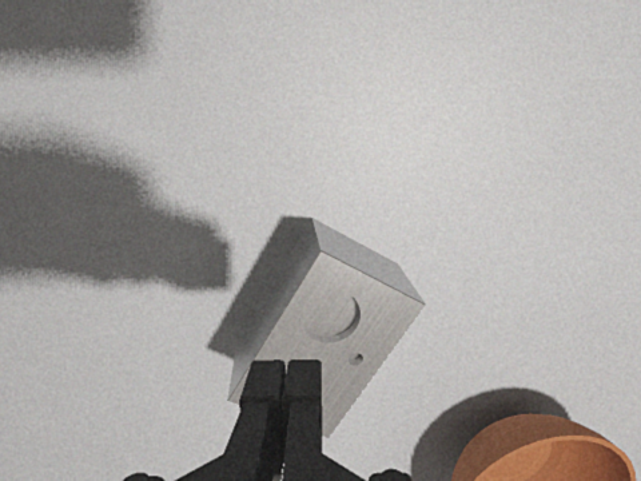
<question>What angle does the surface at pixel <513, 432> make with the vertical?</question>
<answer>20 degrees</answer>
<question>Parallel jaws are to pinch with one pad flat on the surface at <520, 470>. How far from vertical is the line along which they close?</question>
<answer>2 degrees</answer>
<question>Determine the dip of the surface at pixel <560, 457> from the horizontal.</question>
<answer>40 degrees</answer>
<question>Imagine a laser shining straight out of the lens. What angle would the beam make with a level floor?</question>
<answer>69 degrees</answer>
